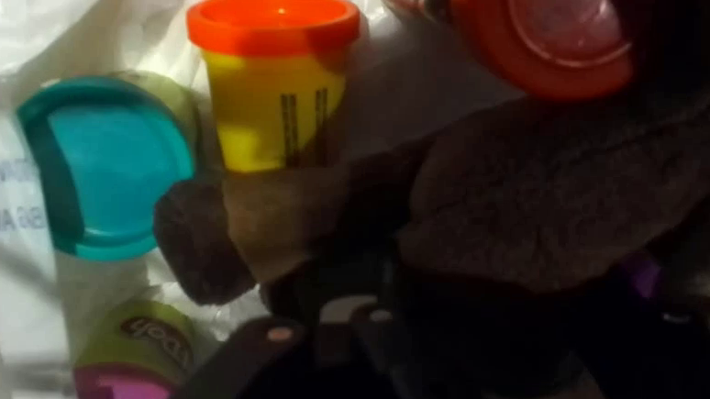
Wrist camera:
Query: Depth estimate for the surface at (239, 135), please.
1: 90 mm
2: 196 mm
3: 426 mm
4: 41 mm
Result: 2
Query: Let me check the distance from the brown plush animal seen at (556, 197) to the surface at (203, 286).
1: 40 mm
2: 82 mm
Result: 2
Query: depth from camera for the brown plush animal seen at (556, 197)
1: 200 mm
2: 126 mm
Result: 2
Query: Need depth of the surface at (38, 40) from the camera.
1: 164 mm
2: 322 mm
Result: 1
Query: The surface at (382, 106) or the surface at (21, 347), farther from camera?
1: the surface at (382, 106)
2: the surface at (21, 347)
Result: 1
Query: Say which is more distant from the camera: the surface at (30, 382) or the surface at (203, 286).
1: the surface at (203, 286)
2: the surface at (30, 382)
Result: 2
